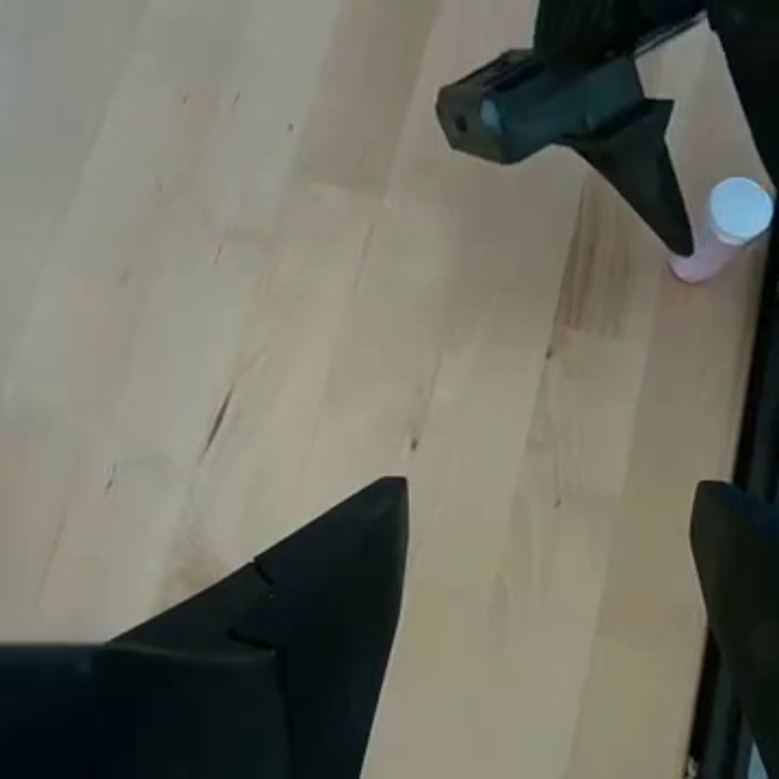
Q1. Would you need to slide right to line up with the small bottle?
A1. yep

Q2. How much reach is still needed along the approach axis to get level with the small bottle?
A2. approximately 197 mm

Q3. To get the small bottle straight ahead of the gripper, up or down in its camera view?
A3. up

